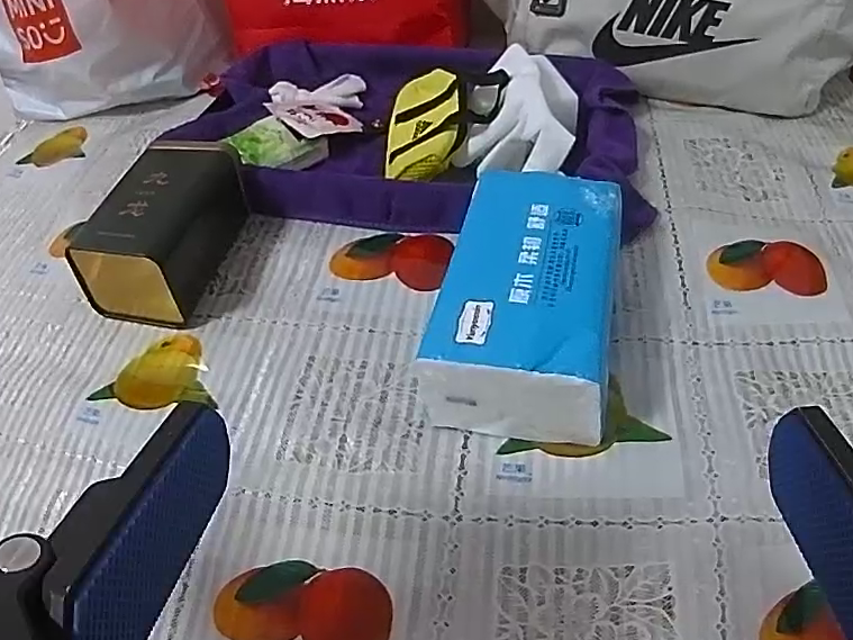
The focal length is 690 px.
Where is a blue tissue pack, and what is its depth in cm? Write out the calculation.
Position in the image: (525, 285)
Edges: (437, 292), (614, 308)
Span in the image = sqrt((614 - 437)**2 + (308 - 292)**2) = 178 px
Actual span ~ 8.9 cm
Distance = focal length * actual span / span in the image = 690 * 8.9 / 178 = 34.5 cm
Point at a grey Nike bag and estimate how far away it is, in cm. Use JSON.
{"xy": [689, 5], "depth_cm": 56.2}
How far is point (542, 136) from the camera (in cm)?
46.3
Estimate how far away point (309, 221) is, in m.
0.487
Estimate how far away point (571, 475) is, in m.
0.324
